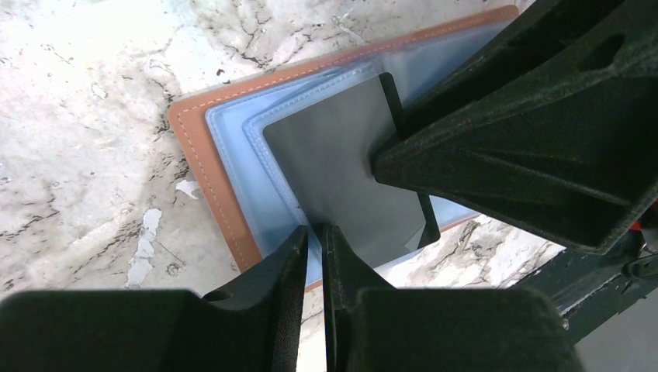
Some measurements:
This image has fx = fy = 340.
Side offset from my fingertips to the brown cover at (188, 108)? left 45 mm
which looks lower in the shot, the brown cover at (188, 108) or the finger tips the finger tips
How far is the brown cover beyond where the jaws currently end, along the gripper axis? 19 mm
